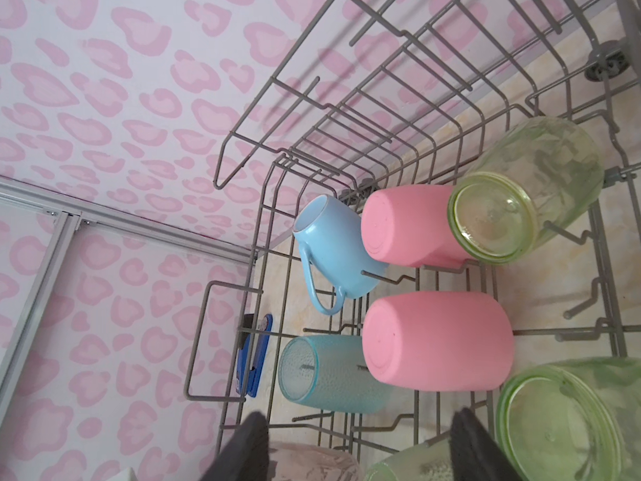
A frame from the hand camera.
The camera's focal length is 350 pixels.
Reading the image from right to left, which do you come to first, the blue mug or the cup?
the cup
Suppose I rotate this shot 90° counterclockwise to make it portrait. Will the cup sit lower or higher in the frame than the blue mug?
higher
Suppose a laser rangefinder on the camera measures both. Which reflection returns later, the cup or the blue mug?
the blue mug
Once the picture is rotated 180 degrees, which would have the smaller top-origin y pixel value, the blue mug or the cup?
the cup
